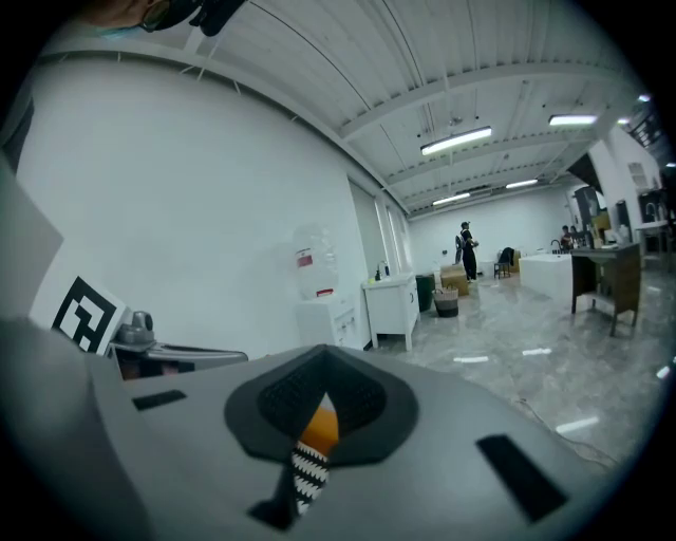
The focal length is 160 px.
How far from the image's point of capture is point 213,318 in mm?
638

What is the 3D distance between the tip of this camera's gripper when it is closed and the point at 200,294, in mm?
791

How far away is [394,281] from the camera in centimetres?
159.4

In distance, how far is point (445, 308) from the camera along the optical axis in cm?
204.8

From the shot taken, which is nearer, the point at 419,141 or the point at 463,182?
the point at 419,141

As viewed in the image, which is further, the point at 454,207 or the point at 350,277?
the point at 454,207

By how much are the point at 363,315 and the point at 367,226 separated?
1.57 metres

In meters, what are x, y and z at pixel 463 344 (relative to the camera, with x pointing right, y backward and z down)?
(1.322, -1.255, 0.770)

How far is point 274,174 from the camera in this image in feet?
3.47

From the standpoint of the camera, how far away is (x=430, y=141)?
2.01 meters

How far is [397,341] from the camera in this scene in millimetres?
1751

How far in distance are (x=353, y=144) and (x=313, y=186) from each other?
4.729 feet

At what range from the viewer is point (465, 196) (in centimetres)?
357.0

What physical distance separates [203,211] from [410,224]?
5.25 m

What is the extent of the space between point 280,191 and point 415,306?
6.727 ft

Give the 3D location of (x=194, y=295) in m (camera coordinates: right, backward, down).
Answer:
(-0.628, -0.590, 0.121)

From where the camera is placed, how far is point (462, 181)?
126.28 inches

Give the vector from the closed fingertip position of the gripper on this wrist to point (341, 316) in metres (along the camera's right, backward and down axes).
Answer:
(0.060, -0.792, 0.222)

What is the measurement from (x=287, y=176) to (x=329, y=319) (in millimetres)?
1129

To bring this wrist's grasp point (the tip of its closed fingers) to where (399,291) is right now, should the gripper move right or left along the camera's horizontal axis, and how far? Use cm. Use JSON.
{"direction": "right", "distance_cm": 70.8}

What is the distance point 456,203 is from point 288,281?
5352mm

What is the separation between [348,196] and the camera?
193.2cm

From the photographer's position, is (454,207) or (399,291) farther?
(454,207)

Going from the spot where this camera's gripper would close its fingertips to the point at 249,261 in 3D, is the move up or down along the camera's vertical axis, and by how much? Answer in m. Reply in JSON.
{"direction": "up", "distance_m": 0.095}

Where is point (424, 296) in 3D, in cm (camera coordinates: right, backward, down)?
(157.1, -249.5, 47.1)

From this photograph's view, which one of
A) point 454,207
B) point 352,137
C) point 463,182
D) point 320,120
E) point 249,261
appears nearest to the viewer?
point 249,261

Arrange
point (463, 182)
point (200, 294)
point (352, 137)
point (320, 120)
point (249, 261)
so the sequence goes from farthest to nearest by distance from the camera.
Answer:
point (463, 182), point (352, 137), point (320, 120), point (249, 261), point (200, 294)
